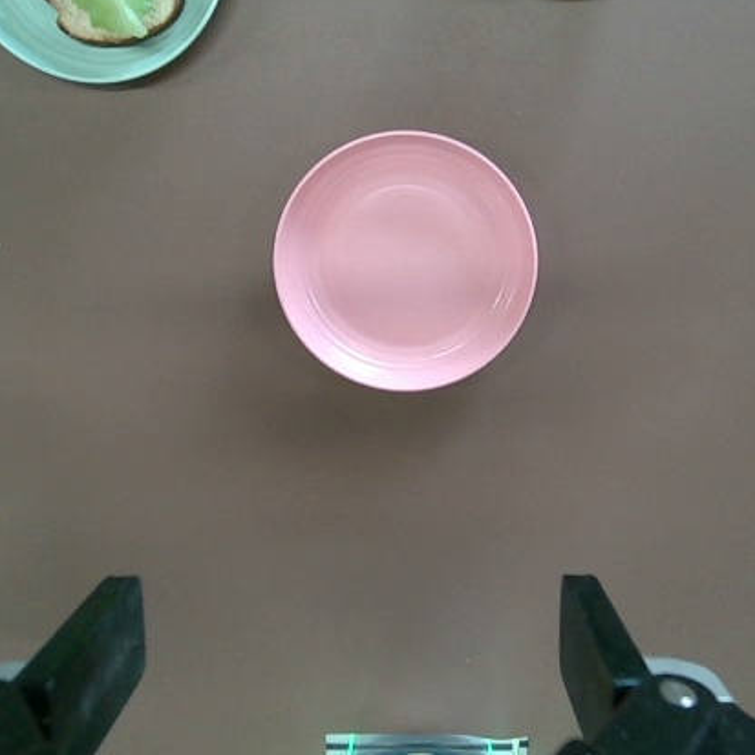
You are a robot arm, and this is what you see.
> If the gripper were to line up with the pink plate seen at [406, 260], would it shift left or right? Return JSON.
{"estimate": "right"}
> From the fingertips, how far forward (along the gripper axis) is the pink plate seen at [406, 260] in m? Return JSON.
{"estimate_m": 0.400}
